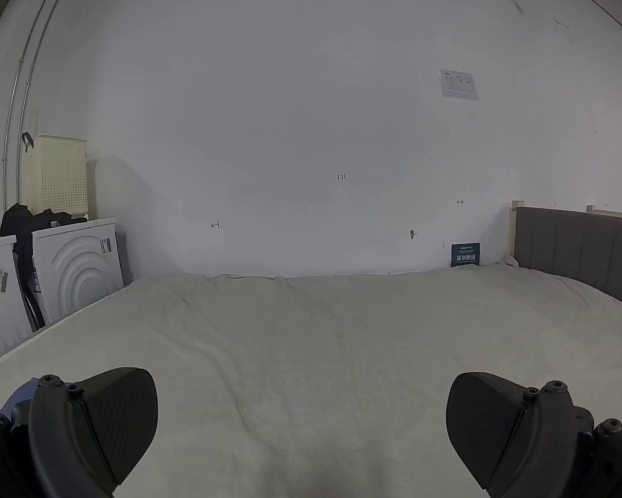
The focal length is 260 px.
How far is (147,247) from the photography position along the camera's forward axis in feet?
4.272

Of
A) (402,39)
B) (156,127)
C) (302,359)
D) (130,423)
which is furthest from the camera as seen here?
(156,127)

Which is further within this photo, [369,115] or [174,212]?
[174,212]

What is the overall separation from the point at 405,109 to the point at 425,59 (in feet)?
1.116

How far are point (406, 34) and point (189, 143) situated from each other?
1.298 m

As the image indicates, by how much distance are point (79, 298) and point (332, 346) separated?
1160mm

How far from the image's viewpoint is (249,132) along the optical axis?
1162 mm

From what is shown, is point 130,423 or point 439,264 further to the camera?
point 439,264

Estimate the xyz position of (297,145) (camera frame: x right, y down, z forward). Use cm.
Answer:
(-6.1, -48.7, 116.3)

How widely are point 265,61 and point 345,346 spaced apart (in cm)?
131.8

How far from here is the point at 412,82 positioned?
106.8 centimetres

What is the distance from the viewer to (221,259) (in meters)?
1.283

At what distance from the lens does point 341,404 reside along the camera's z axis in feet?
1.312

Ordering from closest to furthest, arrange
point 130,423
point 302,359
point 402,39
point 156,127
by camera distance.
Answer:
point 130,423, point 302,359, point 402,39, point 156,127

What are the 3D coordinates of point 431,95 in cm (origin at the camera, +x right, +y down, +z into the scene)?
(61.1, -76.9, 107.5)

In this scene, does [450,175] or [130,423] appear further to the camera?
[450,175]

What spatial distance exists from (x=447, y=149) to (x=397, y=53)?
0.564 m

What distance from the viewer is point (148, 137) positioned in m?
1.186

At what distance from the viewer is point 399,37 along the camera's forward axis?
101.7 cm

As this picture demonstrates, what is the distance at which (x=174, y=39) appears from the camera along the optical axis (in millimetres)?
1061

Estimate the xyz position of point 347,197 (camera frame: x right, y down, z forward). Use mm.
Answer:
(172, -240, 1197)

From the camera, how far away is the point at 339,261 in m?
1.249

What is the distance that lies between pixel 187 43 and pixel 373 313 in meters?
1.662
